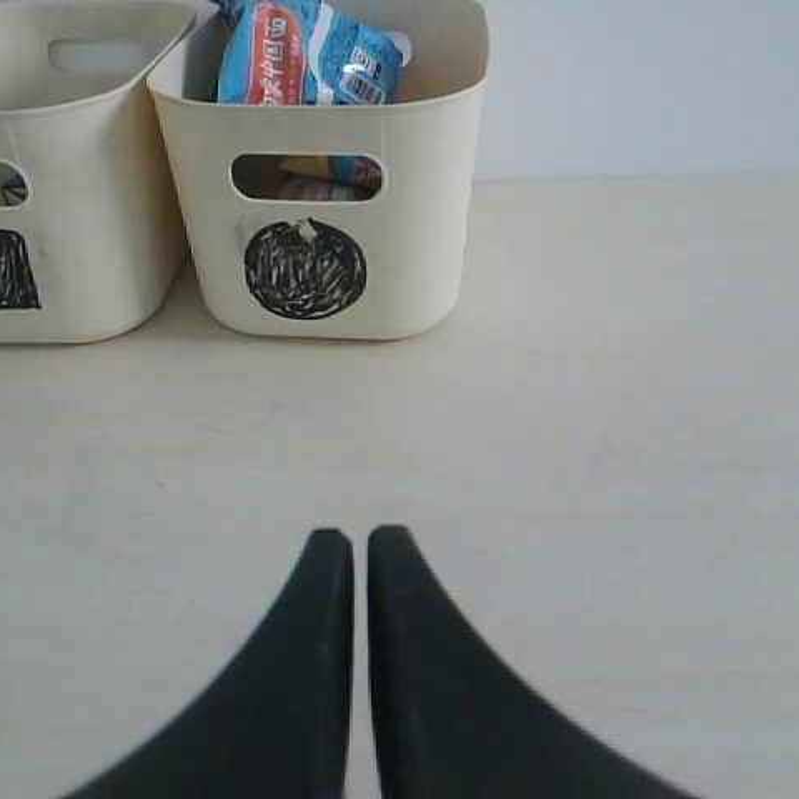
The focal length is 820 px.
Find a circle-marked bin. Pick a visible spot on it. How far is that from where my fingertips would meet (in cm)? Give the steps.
Where the fingertips would meet: at (361, 582), depth ≈ 12.0 cm
Circle-marked bin: at (370, 270), depth ≈ 44.2 cm
Forward = object depth − fingertip depth = 44.2 − 12.0 = 32.2 cm
Right of the fingertips ≈ 0.3 cm
Down from the fingertips ≈ -8.3 cm
Distance = √(forward² + right² + down²) = √(32.2² + 0.3² + (-8.3)²) = 33.3 cm
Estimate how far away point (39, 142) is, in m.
0.392
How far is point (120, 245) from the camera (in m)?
0.451
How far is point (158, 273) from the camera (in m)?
0.499
